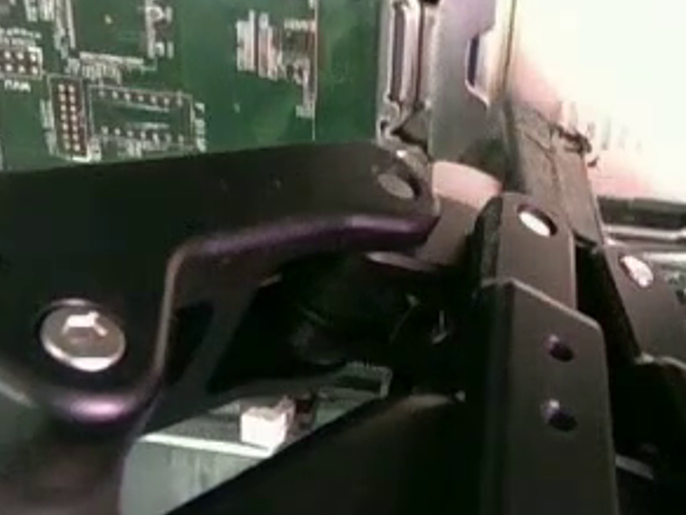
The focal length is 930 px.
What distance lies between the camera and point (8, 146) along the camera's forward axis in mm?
195

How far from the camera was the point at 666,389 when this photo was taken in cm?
9.7

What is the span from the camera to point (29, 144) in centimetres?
19.4

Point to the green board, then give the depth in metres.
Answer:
[92, 5], 0.177 metres

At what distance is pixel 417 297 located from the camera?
11.8 cm

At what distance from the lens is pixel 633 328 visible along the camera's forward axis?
0.11 meters

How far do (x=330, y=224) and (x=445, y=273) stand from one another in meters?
0.02

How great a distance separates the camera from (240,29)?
0.568 feet

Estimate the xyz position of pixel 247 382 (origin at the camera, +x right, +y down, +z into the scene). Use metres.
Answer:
(-0.010, 0.014, 0.107)

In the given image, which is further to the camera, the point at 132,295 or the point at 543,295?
the point at 543,295

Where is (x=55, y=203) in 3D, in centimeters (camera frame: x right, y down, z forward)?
(-2.5, -0.5, 8.6)

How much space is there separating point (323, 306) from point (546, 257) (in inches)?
1.09

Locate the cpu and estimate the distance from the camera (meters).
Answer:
(642,55), 0.151 meters

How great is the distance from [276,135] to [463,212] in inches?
2.67

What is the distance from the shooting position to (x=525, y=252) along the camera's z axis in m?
0.11

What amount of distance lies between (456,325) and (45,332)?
0.151 feet

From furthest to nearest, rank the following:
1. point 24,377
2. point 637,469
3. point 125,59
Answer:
1. point 125,59
2. point 637,469
3. point 24,377

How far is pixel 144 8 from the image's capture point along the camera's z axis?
175mm

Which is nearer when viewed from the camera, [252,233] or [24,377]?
[24,377]
